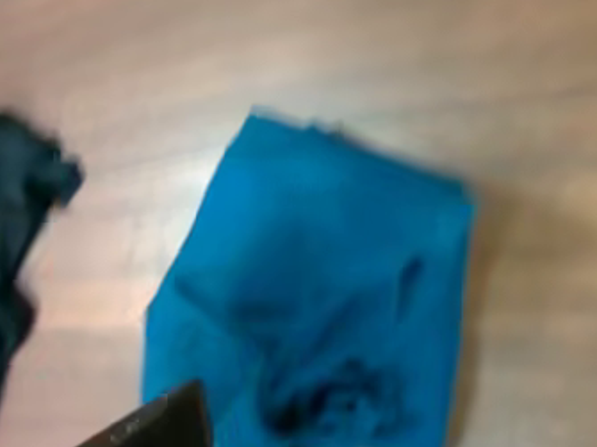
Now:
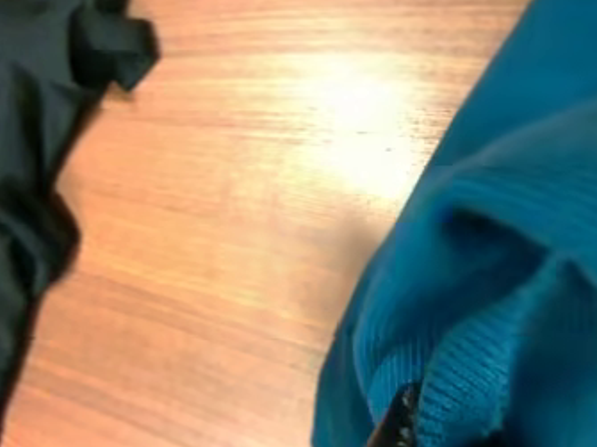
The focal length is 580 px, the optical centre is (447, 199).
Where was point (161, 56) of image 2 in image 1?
[85, 181]
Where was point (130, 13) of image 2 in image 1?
[63, 159]
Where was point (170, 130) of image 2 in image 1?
[94, 226]
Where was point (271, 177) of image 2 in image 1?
[158, 239]
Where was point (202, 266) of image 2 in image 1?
[119, 306]
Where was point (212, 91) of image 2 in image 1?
[119, 196]
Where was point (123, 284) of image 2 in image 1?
[69, 334]
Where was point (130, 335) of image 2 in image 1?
[75, 367]
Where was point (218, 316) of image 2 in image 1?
[132, 335]
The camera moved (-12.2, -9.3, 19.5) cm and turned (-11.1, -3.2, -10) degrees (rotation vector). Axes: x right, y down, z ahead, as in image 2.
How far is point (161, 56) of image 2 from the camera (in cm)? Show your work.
Same point in image 1: (85, 181)
Lens distortion: small
With the camera's turn undone = (85, 181) rotated by (11.1, 3.2, 10) degrees = (135, 9)
Shift in y = 9 - 56 = -47 px
Pixels from centre = 9 - 199 = -190 px
Depth = (focal length * move down - pixels from centre * move ahead) / shift = (580 * (-9.3) - (-190) * 19.5) / (-47) = (-5394 - (-3705)) / (-47) = -1689 / (-47) = 35.9 cm
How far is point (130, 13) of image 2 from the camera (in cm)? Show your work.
Same point in image 1: (63, 159)
Lens distortion: small
With the camera's turn undone = (63, 159) rotated by (11.1, 3.2, 10) degrees = (115, -18)
Shift in y = -18 - 13 = -31 px
Pixels from centre = -18 - 199 = -217 px
Depth = (focal length * move down - pixels from centre * move ahead) / shift = (580 * (-9.3) - (-217) * 19.5) / (-31) = (-5394 - (-4231.5)) / (-31) = -1162.5 / (-31) = 37.5 cm
